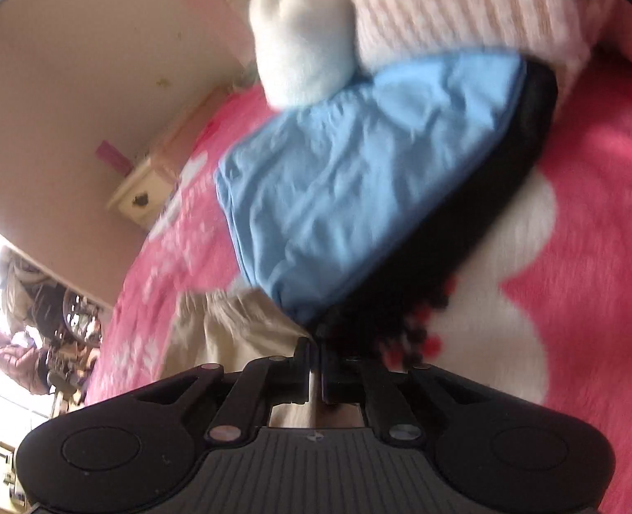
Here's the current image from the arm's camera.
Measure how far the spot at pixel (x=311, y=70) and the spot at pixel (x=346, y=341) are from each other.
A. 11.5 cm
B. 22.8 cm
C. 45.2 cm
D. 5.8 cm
B
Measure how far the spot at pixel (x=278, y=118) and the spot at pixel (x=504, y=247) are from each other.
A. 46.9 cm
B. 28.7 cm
B
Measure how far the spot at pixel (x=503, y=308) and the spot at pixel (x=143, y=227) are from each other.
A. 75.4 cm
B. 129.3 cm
B
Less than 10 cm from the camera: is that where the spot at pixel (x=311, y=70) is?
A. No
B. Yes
A
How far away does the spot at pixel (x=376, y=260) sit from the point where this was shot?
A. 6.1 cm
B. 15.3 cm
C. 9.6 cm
B
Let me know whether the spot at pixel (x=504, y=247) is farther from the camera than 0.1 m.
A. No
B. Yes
B
